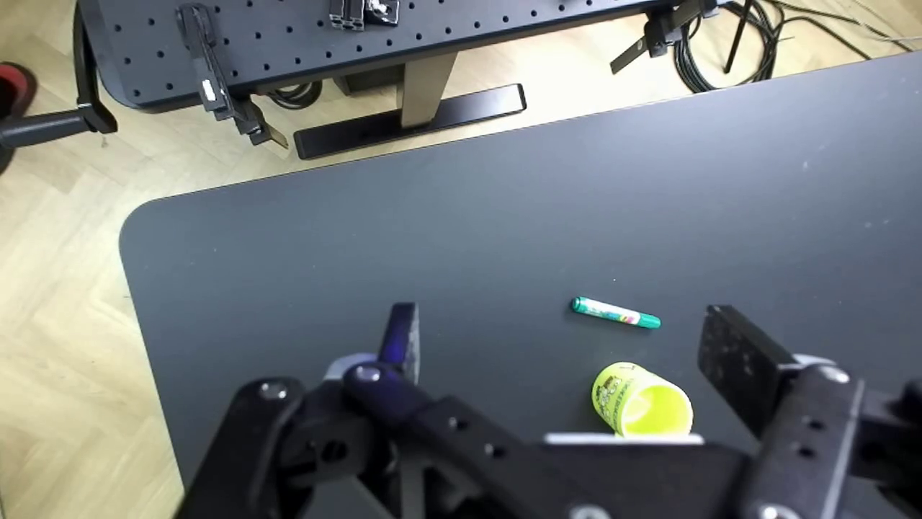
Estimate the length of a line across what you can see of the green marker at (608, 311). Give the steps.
Physical size: about 12.2 cm
Opposite edges: (572, 302), (660, 324)
Size in pixels = sqrt((660 - 572)^2 + (324 - 302)^2) = 91 px
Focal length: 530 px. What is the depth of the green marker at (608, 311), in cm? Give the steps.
Depth = focal length * physical size / size in pixels = 530 * 12.2 / 91 = 71.1 cm
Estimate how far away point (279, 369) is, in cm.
64.0
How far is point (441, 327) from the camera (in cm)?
66.2
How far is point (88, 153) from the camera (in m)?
1.291
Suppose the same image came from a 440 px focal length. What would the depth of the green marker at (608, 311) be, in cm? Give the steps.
Depth = focal length * physical size / size in pixels = 440 * 12.2 / 91 = 59.0 cm
